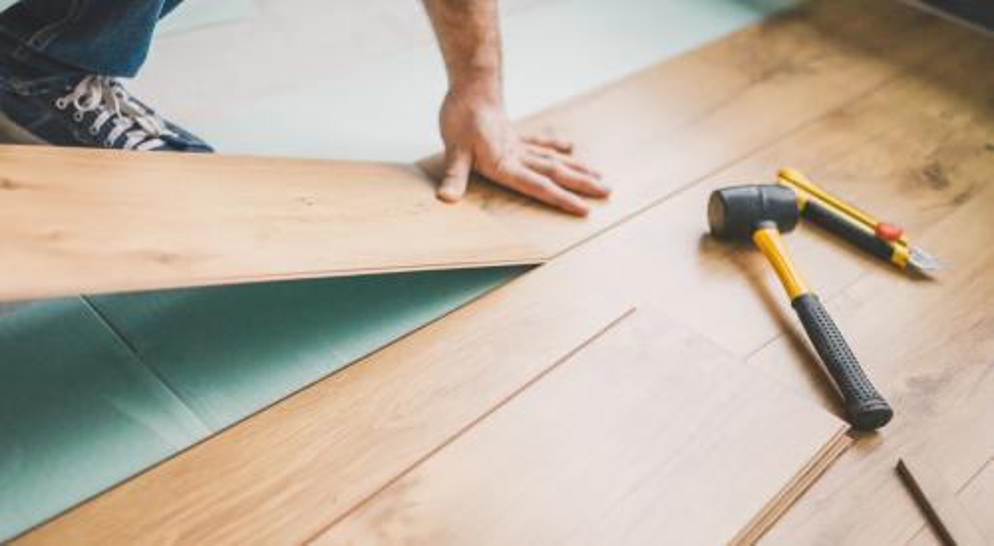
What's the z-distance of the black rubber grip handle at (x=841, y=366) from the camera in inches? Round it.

about 36 inches

